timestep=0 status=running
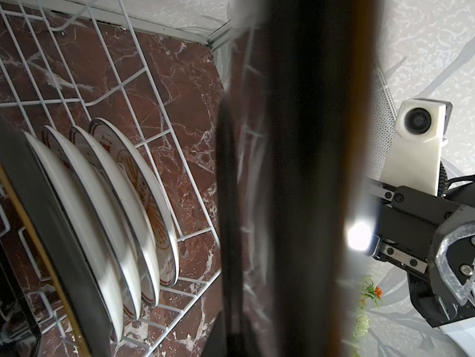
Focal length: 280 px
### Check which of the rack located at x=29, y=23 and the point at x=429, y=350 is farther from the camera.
point at x=429, y=350

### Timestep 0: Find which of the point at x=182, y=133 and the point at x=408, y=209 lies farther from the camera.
point at x=182, y=133

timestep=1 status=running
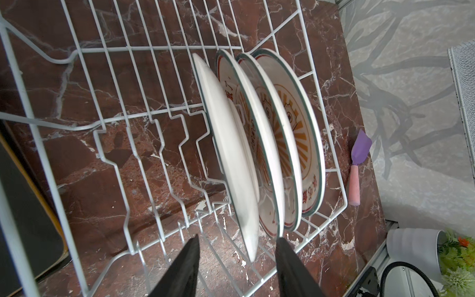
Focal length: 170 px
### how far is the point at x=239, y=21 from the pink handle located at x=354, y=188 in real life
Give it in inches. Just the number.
18.1

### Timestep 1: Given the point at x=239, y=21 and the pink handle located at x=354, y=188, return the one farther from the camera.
pink handle located at x=354, y=188

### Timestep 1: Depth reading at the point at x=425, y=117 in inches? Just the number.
19.5

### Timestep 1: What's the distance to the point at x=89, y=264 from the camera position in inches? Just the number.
8.0

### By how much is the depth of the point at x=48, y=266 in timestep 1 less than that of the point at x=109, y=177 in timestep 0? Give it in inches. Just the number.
3.3

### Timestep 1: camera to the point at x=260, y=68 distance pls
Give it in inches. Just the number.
5.3

